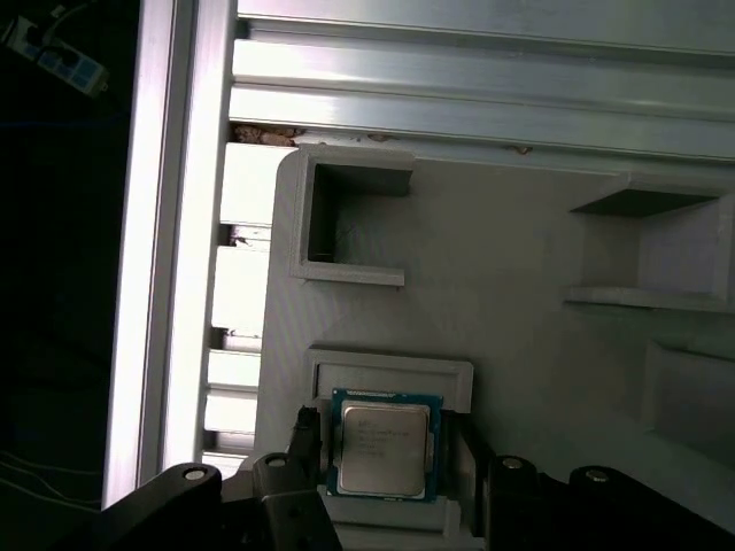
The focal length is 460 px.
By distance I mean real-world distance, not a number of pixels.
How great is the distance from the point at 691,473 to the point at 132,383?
0.696ft

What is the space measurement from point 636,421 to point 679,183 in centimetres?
8.8

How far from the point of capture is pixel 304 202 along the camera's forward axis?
0.420 ft

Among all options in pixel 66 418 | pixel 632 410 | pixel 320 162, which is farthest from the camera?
pixel 66 418

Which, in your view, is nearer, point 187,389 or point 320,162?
point 320,162

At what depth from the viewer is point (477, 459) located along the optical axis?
0.385ft

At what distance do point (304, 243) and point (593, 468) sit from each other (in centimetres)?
9.2

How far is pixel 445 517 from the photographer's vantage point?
0.517 feet

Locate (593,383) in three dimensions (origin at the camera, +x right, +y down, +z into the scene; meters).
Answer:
(0.084, 0.037, 0.166)

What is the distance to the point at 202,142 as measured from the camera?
17.5cm

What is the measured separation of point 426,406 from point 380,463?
0.080 ft

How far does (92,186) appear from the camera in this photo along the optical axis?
100.6 centimetres

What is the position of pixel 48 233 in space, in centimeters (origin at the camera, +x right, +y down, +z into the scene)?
(-70.7, -11.3, 100.6)

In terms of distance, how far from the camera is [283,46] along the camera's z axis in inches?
6.85

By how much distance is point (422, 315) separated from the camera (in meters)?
0.166

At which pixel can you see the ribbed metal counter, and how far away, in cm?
(190, 230), 17.5 cm

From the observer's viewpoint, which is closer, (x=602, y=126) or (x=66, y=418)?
(x=602, y=126)

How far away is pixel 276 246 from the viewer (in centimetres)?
16.8
